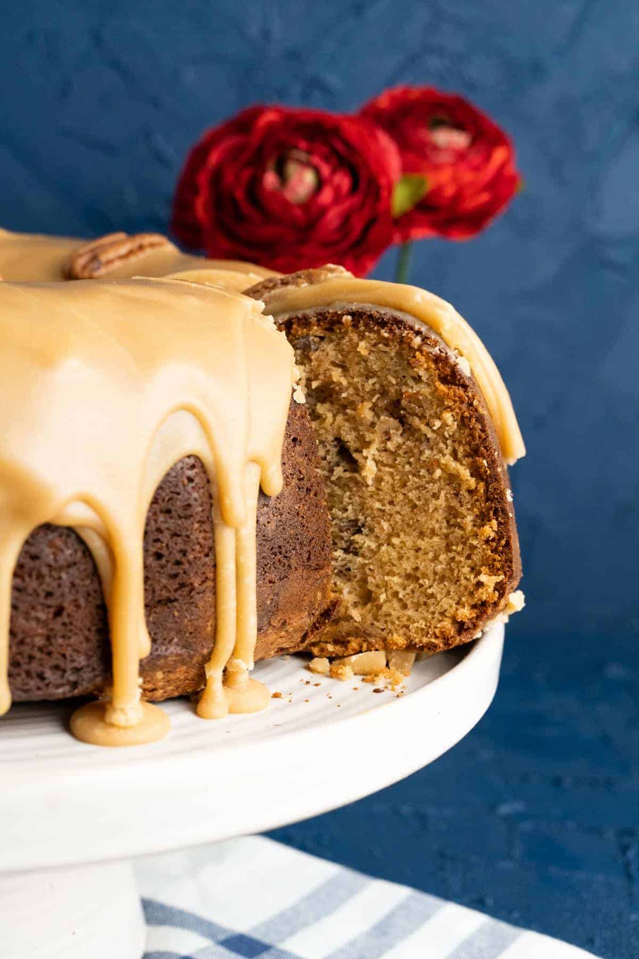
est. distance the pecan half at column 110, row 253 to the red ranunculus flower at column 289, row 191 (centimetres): 11
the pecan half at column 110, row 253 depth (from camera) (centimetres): 50
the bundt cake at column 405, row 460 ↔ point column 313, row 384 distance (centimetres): 3
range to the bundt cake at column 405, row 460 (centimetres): 44
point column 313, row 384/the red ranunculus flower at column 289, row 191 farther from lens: red ranunculus flower at column 289, row 191
